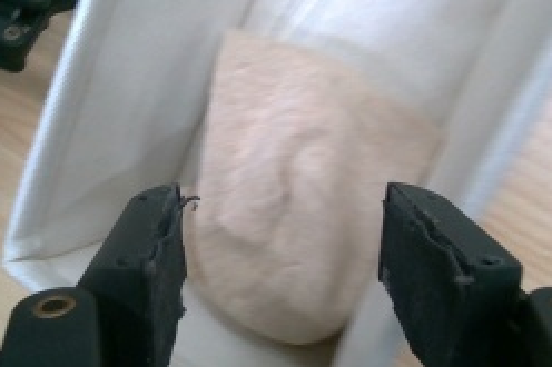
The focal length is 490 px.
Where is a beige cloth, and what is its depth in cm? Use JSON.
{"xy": [308, 141], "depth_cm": 16.7}
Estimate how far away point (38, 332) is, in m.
0.063
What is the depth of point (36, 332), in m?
0.063
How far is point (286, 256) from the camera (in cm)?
16.7
